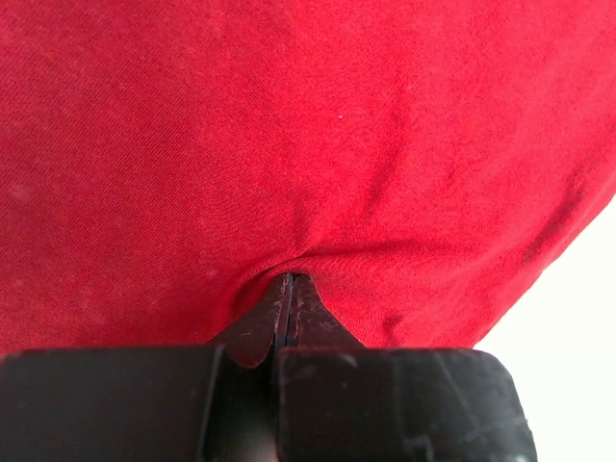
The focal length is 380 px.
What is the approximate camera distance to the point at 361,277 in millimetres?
148

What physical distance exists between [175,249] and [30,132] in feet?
0.162

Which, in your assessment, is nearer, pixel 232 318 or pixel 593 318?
pixel 232 318

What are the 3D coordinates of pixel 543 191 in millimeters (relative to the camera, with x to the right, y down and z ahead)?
(106, -21, 171)

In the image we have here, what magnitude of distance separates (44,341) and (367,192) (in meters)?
0.120

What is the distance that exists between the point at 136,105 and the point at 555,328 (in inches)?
11.37

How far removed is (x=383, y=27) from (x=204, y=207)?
0.079 m

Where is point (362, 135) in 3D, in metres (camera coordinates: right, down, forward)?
(0.018, -0.035, 0.129)

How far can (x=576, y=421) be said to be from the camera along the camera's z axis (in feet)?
1.161

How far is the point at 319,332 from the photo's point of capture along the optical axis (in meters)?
0.085

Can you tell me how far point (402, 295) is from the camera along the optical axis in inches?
6.45

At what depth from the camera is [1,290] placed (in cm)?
11.0

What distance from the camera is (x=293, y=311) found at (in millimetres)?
102

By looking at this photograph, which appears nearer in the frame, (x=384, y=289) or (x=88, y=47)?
(x=88, y=47)

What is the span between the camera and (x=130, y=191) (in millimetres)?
110

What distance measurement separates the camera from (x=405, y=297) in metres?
0.165

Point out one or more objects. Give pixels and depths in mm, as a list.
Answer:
- red cloth (289,144): 121 mm

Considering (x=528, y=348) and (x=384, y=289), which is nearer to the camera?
(x=384, y=289)
